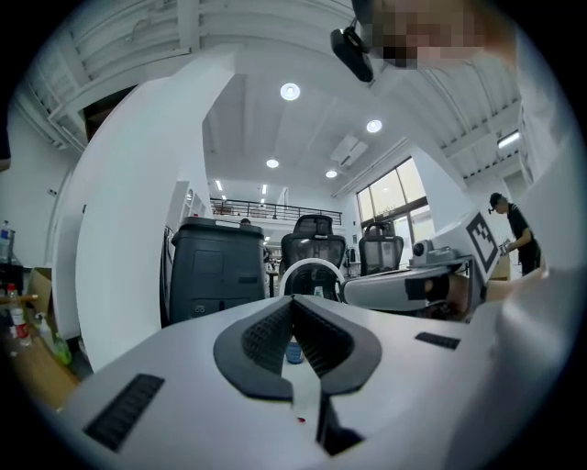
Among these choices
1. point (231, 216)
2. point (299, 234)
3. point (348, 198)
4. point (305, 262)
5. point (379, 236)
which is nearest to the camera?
point (305, 262)

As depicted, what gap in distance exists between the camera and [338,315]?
0.070 m

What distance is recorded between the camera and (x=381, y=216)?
5.265 m

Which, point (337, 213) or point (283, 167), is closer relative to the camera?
point (283, 167)

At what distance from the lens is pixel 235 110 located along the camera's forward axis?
3.297m

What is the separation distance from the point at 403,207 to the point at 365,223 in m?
1.957

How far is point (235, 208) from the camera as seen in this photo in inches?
233.18

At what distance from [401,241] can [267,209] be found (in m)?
5.736

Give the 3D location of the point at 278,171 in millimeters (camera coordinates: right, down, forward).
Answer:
(-646, -2780, 5894)

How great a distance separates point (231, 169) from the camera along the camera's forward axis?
213.96 inches

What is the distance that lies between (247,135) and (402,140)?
547.3 centimetres

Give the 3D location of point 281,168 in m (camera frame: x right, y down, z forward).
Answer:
(-0.520, -2.890, 5.845)

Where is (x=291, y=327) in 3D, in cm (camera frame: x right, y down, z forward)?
(-0.1, 7.4, 9.6)

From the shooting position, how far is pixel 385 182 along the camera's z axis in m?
5.019

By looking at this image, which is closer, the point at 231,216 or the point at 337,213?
the point at 231,216

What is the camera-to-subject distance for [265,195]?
6426 millimetres

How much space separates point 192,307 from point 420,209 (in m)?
5.939

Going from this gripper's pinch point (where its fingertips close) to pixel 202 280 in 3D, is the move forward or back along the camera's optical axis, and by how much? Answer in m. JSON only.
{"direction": "forward", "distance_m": 0.506}

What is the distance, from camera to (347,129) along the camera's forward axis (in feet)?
12.838

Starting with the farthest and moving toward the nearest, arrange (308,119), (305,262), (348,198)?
(348,198) > (308,119) > (305,262)

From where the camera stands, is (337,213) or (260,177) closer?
(260,177)

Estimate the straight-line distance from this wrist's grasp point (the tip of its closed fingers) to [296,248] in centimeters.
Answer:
81.8

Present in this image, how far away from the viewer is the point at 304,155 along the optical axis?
5.169m

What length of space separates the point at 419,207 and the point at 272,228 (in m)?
5.698

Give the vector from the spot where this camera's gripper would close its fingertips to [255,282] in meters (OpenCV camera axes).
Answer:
(-0.228, 0.238, 0.665)

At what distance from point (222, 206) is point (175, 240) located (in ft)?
19.070

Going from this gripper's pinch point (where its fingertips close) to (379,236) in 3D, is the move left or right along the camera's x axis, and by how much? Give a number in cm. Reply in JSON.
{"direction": "right", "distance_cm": 71.3}
